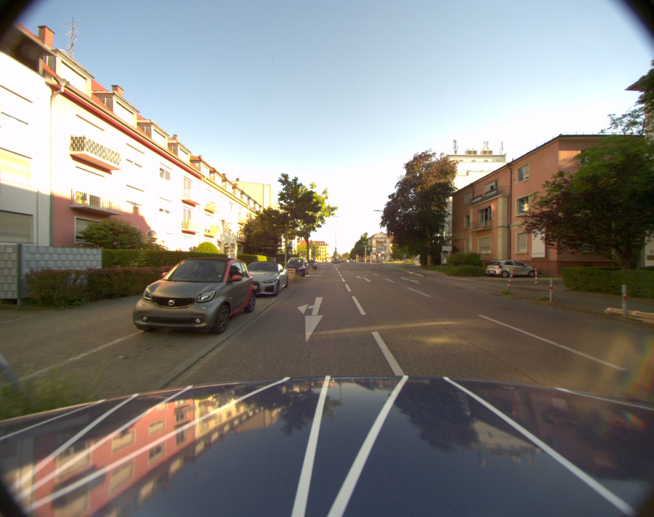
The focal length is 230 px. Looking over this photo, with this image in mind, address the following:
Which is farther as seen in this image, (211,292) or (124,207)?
(124,207)

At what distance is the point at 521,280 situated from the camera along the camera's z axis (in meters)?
18.0

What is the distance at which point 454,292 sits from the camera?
40.5ft

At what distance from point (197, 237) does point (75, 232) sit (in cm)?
1188

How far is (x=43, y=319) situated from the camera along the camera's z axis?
18.8 ft

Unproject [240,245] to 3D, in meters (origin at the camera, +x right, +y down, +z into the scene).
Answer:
(-14.19, -2.49, 37.25)

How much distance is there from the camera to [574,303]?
8.92 meters

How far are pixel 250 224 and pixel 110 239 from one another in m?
27.4

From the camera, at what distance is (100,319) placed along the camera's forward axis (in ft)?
19.4

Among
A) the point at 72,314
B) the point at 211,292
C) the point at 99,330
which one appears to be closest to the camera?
the point at 211,292

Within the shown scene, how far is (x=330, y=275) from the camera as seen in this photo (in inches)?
861

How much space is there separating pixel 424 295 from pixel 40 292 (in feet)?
41.6

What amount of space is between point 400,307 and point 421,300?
216 cm

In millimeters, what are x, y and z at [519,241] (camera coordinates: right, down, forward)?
(18921, -1959, 22735)

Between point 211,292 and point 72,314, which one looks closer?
point 211,292

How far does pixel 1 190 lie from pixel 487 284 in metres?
26.2

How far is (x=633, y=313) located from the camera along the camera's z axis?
724cm

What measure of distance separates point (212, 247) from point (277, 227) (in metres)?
11.0

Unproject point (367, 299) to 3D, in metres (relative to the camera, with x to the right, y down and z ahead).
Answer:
(1.55, 1.54, 9.15)

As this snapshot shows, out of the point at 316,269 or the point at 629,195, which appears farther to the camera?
the point at 316,269

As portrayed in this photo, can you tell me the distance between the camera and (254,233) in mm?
36198

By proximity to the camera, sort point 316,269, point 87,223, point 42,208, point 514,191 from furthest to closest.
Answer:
1. point 316,269
2. point 514,191
3. point 87,223
4. point 42,208

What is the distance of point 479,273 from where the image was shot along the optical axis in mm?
21104
